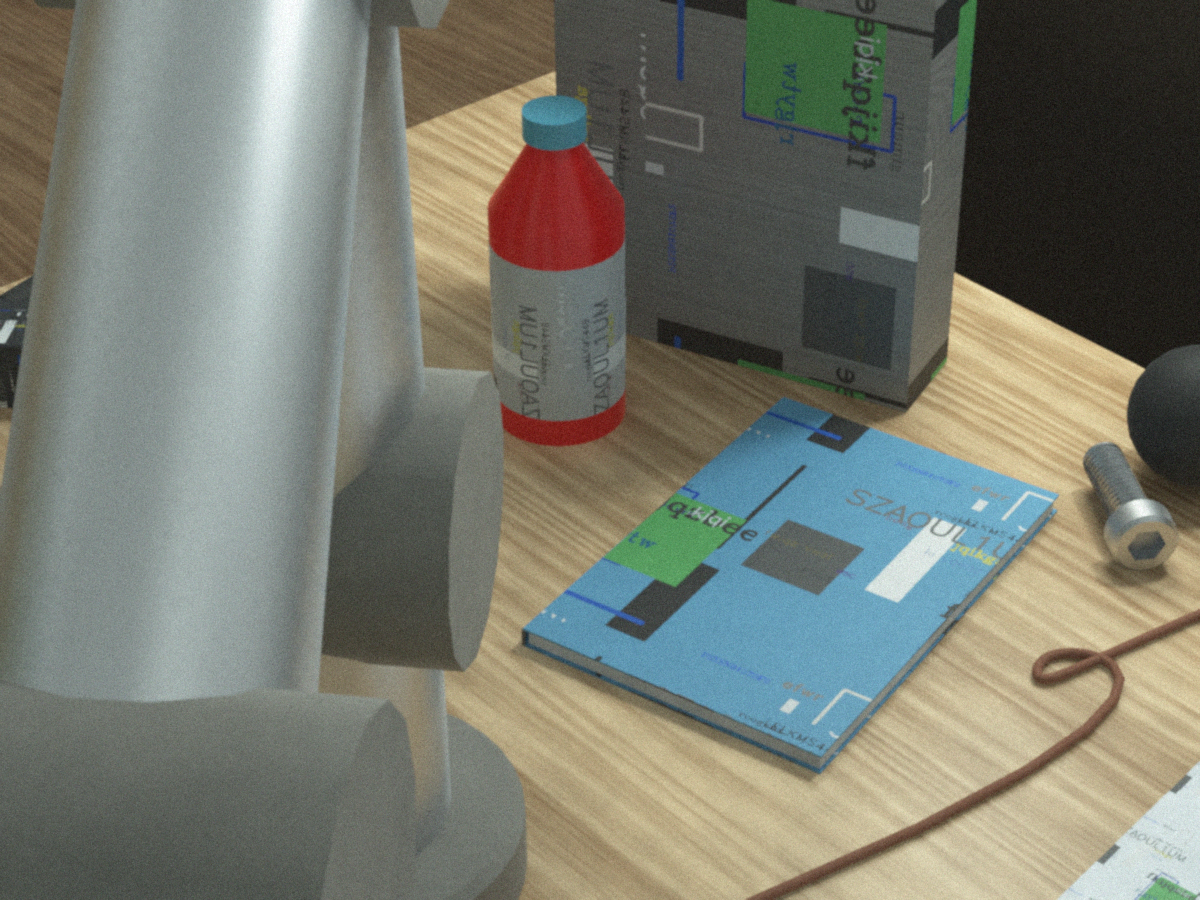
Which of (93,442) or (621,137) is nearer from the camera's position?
(93,442)

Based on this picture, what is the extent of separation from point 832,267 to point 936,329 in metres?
0.069

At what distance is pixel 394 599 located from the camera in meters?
0.824

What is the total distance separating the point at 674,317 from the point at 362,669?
0.449m

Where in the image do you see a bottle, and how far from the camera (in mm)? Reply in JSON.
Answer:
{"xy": [557, 284], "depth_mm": 1161}

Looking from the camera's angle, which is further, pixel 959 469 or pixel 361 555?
pixel 959 469

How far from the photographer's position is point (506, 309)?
1.181 m

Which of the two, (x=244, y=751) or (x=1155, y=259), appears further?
(x=1155, y=259)

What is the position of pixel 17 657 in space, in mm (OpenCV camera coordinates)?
(-129, 46, 552)

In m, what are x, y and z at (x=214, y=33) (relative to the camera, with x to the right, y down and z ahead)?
(-0.098, -0.106, 0.633)

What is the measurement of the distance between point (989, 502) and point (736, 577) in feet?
0.433

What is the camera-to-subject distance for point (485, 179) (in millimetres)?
1438

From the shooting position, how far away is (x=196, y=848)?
1.666 ft

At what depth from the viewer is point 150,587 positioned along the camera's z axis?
55.3 centimetres

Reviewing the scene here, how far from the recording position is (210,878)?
0.504 metres

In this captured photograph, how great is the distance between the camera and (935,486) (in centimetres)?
116.5

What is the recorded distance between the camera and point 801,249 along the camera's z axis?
1214mm

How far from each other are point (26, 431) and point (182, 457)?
0.045 metres
